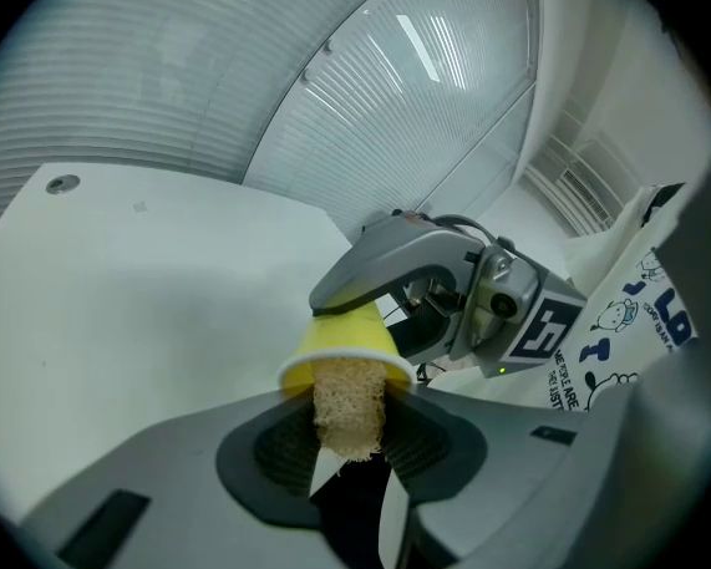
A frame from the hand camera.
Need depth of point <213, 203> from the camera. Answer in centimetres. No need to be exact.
roughly 29 centimetres

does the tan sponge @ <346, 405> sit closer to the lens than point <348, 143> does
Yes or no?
yes

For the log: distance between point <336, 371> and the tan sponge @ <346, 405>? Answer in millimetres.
roughly 19 millimetres

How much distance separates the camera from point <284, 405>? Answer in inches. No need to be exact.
roughly 3 inches

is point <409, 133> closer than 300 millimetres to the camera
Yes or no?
no

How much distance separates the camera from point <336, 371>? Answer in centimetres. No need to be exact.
roughly 10 centimetres

